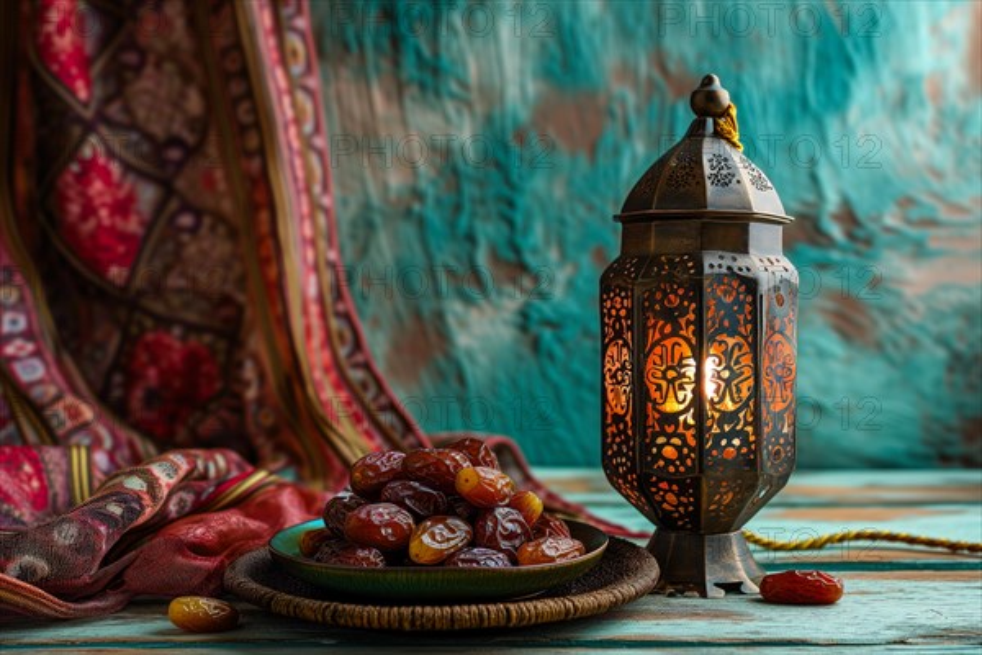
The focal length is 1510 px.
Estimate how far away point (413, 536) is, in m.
0.737
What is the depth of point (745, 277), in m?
0.802
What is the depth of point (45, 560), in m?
0.804
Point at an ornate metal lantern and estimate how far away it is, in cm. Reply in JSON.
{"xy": [699, 351], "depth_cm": 80.6}
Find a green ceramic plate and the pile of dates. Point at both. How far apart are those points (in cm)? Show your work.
Green ceramic plate: pixel (437, 575), depth ≈ 71.3 cm
Pile of dates: pixel (437, 516), depth ≈ 75.3 cm
Difference in the image plane ≈ 2.3 cm
Depth difference = 75.3 - 71.3 = 4.0 cm
Total distance = sqrt(difference in the image plane^2 + depth difference^2) = sqrt(2.3^2 + 4.0^2) = 4.6 cm
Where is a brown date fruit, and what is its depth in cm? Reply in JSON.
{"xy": [801, 588], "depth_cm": 80.2}
